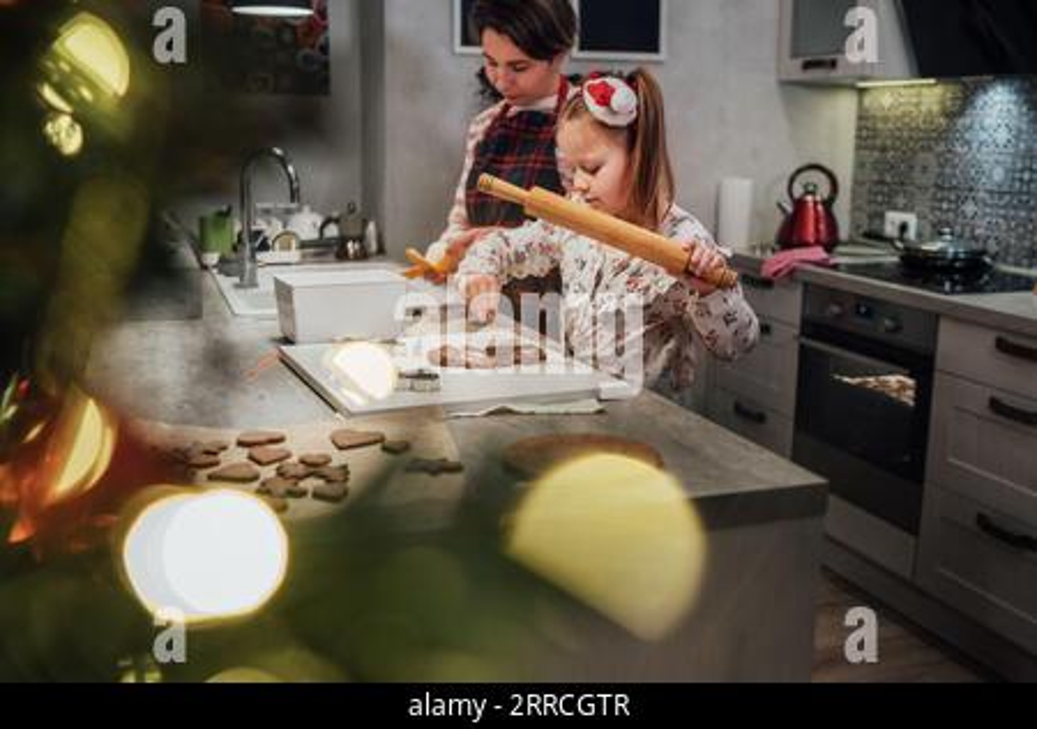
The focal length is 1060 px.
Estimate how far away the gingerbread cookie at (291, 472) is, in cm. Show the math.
Edge pixels: (276, 468), (312, 474)
Real span ≈ 3.8 cm
Span in pixels = sqrt((312 - 276)^2 + (474 - 468)^2) = 36 px
Depth = focal length * real span / span in pixels = 1060 * 3.8 / 36 = 111.9 cm
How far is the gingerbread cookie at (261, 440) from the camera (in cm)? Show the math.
Edge pixels: (235, 441), (285, 435)
Real span ≈ 6.2 cm
Span in pixels = sqrt((285 - 235)^2 + (441 - 435)^2) = 50 px
Depth = focal length * real span / span in pixels = 1060 * 6.2 / 50 = 131.4 cm
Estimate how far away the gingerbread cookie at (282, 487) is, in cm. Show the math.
Edge pixels: (259, 484), (308, 492)
Real span ≈ 5.0 cm
Span in pixels = sqrt((308 - 259)^2 + (492 - 484)^2) = 50 px
Depth = focal length * real span / span in pixels = 1060 * 5.0 / 50 = 106.0 cm
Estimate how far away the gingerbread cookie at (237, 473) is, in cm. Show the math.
Edge pixels: (208, 474), (261, 473)
Real span ≈ 5.5 cm
Span in pixels = sqrt((261 - 208)^2 + (474 - 473)^2) = 53 px
Depth = focal length * real span / span in pixels = 1060 * 5.5 / 53 = 110.0 cm
